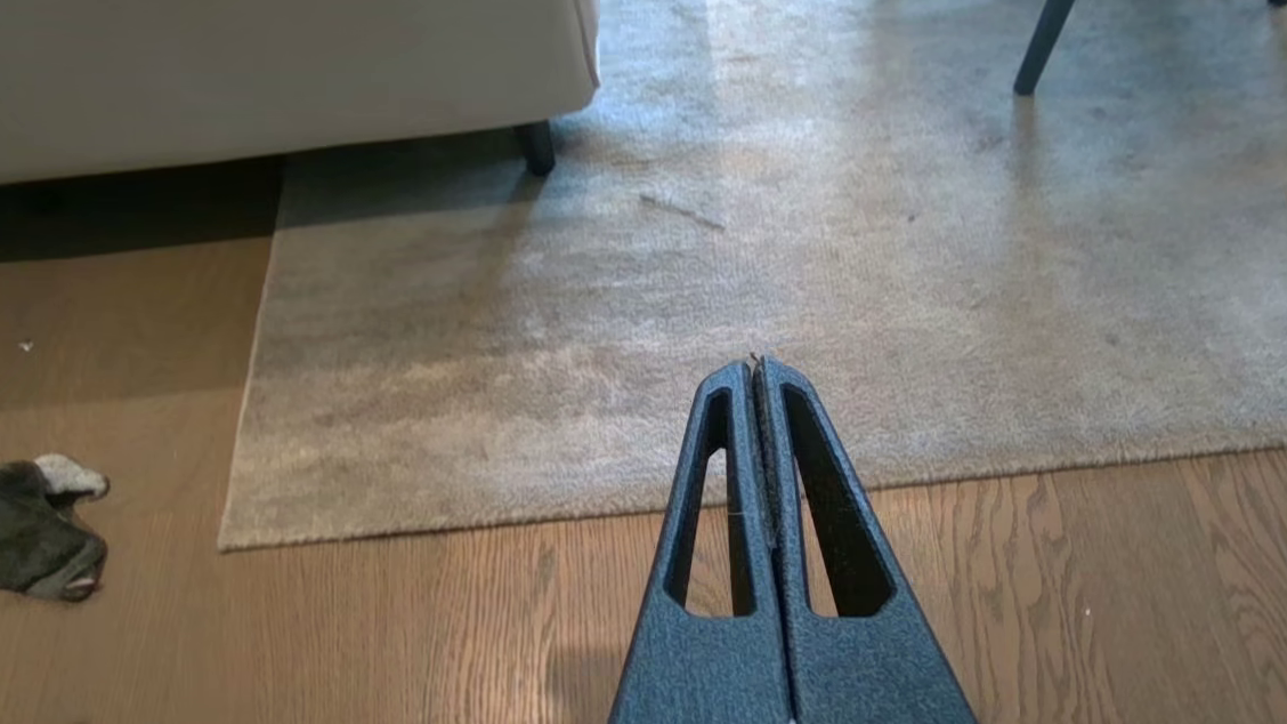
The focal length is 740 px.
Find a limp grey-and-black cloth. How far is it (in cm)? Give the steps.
Location: (30, 552)
Edge pixels: (22, 591), (53, 454)
Apparent span = √((53 − 22)² + (591 − 454)²) = 140 px
True span ≈ 15.0 cm
Distance from the camera = focal length × true span ÷ apparent span = 740 × 15.0 ÷ 140 = 79.3 cm
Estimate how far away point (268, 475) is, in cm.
78.0
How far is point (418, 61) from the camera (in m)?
0.685
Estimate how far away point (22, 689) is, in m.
0.718
